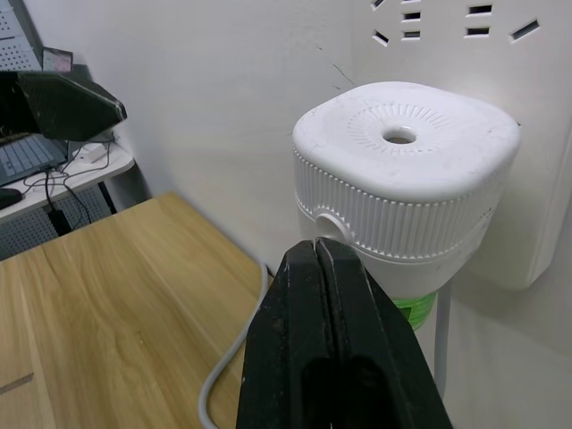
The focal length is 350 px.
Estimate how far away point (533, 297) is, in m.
0.164
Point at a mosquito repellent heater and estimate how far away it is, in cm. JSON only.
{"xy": [404, 163], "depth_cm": 8.7}
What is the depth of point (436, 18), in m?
0.121
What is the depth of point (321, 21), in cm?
19.9
